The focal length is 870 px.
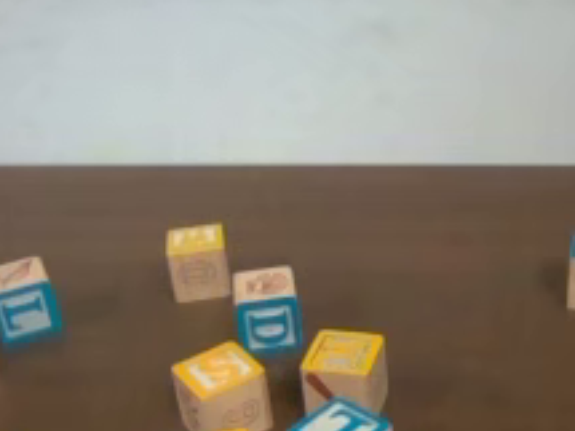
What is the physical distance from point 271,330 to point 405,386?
7.3 centimetres

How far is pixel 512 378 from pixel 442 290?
0.087m

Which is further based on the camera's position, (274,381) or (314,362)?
(274,381)

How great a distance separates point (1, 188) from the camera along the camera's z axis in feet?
2.186

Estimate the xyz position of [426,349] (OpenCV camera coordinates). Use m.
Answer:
(0.069, 0.066, 0.421)

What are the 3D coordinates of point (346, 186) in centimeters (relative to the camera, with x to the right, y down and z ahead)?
(4.3, -2.0, 61.1)

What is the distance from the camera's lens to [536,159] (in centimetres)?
60.8

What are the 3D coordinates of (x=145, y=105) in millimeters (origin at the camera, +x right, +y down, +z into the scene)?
(-100, -79, 657)

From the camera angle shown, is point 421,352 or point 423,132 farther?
point 423,132

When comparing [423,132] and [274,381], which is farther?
[423,132]

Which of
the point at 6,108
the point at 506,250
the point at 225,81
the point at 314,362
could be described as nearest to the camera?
the point at 314,362

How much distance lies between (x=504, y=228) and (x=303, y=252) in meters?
0.125

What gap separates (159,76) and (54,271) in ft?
0.578

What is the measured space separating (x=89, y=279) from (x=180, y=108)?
0.571ft

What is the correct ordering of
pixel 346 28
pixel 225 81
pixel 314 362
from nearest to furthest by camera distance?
pixel 314 362
pixel 346 28
pixel 225 81

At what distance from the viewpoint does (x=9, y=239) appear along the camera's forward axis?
0.588 meters

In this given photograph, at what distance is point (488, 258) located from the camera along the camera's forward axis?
1.635ft

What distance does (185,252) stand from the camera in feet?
1.566

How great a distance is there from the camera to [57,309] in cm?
46.7

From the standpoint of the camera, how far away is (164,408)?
405 mm

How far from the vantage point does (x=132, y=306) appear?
492 millimetres

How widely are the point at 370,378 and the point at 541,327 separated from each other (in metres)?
0.113

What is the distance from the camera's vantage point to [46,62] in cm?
65.9
